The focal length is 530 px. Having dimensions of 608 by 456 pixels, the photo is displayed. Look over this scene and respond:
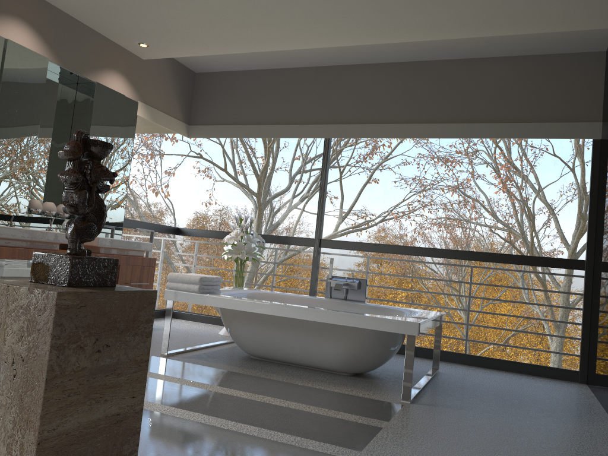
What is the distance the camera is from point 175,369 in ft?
11.8

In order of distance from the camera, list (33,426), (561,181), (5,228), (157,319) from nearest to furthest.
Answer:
(33,426)
(5,228)
(157,319)
(561,181)

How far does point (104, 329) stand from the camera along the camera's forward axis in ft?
3.96

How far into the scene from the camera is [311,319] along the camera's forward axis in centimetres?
359

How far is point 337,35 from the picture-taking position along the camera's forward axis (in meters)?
4.54

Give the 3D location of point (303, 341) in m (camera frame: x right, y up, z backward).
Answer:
(-0.01, -0.87, -3.88)

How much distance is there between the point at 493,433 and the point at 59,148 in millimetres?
4306

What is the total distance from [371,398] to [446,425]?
22.5 inches

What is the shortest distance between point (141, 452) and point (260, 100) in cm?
465

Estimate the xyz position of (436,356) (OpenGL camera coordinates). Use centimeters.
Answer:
(114, -115, -452)

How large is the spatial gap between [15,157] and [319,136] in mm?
2945

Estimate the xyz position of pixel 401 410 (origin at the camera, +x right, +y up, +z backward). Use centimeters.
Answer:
(57, -111, -310)

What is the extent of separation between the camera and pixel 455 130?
522 cm

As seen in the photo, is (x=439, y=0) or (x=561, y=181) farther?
(x=561, y=181)

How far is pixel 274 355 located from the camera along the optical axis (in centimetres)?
408

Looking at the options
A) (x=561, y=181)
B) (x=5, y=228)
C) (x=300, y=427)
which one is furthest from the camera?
(x=561, y=181)

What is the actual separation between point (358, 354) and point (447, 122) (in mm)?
2668

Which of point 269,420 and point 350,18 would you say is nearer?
point 269,420

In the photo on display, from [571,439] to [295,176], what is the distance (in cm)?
1734

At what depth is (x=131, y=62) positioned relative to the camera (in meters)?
5.43

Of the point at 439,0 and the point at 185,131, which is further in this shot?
the point at 185,131

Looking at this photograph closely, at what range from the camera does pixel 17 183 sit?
426 centimetres

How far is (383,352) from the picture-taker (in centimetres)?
383
